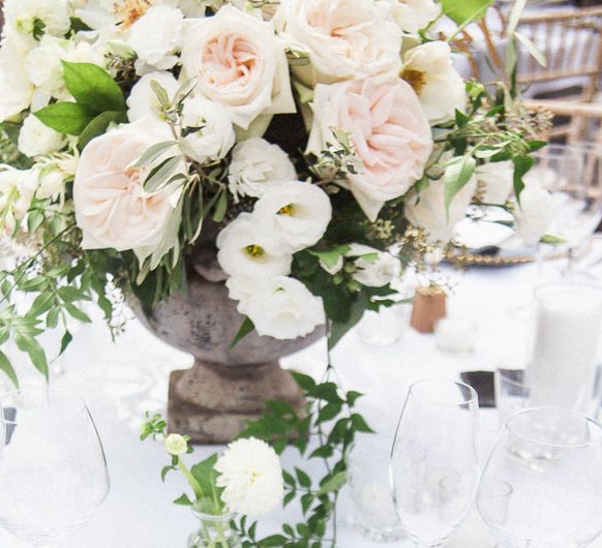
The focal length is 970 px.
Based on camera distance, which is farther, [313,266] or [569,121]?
[569,121]

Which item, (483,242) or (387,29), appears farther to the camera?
(483,242)

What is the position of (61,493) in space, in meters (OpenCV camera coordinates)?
(-0.19, 0.17, 0.76)

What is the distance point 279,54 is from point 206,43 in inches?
2.6

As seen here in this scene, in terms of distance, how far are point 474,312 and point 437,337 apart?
0.42 ft

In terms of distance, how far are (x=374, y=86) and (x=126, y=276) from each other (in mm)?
306

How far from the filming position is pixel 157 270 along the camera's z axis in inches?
37.0

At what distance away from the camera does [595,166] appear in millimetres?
1510

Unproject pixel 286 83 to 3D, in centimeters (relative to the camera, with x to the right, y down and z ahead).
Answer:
(-1, -17, 88)

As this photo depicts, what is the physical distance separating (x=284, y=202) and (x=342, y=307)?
0.14 m

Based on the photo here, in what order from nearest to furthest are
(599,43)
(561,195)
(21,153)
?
(21,153) → (561,195) → (599,43)

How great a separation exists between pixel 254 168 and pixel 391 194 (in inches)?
5.1

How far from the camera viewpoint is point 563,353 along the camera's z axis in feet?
3.57

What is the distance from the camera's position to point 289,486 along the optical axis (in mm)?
993

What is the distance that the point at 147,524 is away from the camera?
962 millimetres

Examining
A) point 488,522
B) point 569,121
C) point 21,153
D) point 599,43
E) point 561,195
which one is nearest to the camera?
point 488,522

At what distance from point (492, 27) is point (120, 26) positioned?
285 centimetres

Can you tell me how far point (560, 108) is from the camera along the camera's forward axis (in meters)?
2.03

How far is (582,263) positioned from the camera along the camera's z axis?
1413mm

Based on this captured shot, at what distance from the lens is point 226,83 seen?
2.83ft

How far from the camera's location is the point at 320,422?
101 cm

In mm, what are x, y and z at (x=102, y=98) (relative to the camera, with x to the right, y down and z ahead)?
(-185, -164, 899)
